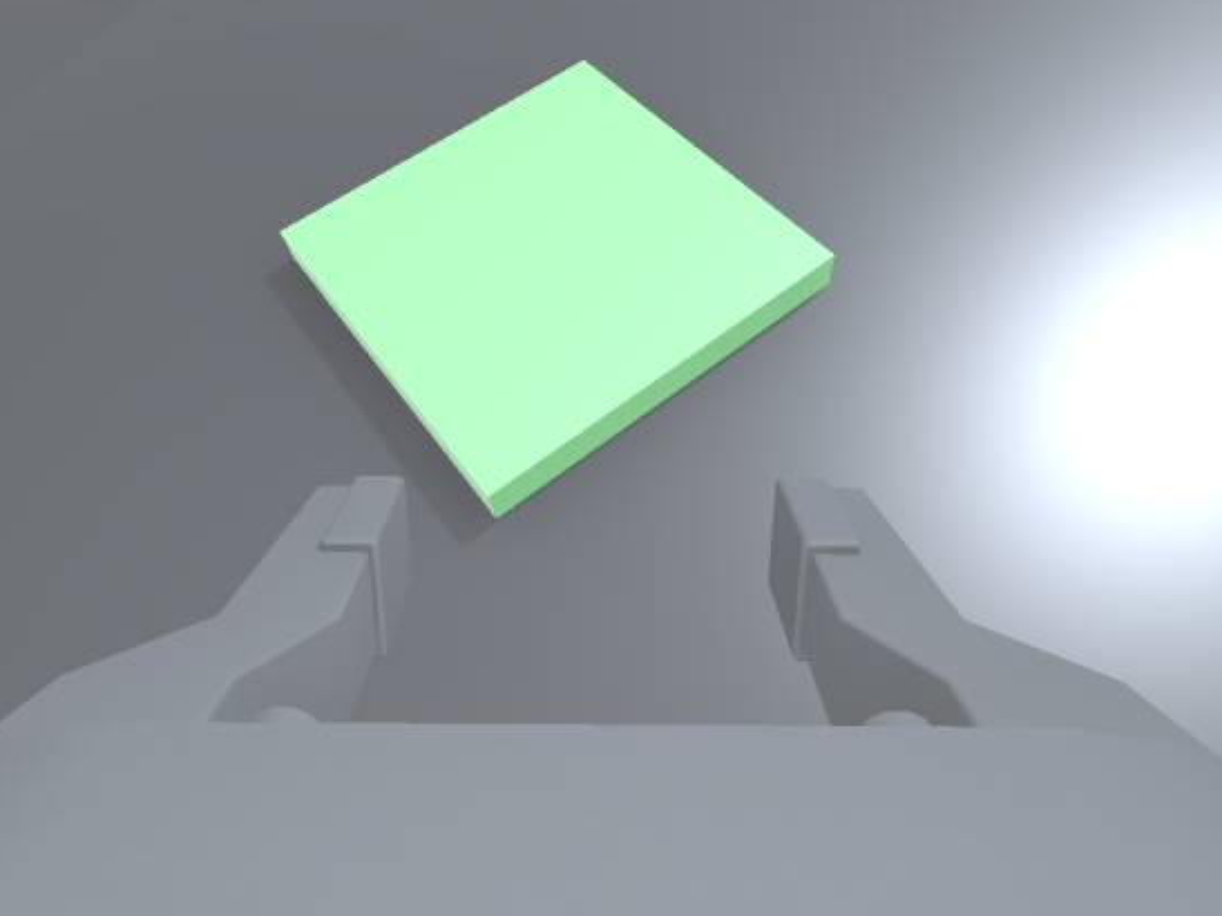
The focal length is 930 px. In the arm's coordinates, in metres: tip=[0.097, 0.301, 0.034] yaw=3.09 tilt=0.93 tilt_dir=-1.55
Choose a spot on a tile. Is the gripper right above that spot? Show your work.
Tile: at (552, 278)
Spot straight below the gripper: (611, 628)
Error right in the picture ≈ -0.009 m
Error up in the picture ≈ 0.065 m
Picture right, in the arm's axes = (cos(yaw), sin(yaw)) = (cos(3.09), sin(3.09)) = (-0.999, 0.052)
Picture up, in the arm's axes = (-sin(yaw), cos(yaw)) = (-0.052, -0.999)
Move = error right * picture right + error up * picture up = -0.009 * (-0.999, 0.052) + 0.065 * (-0.052, -0.999) = (0.006, -0.065) m
New position = tip + move = (0.097, 0.301) + (0.006, -0.065) = (0.103, 0.236) m
Distance to move = sqrt(0.006^2 + (-0.065)^2) = 0.065 m
Lined up (within 0.02 m)? 0.065 >= 0.02, so no
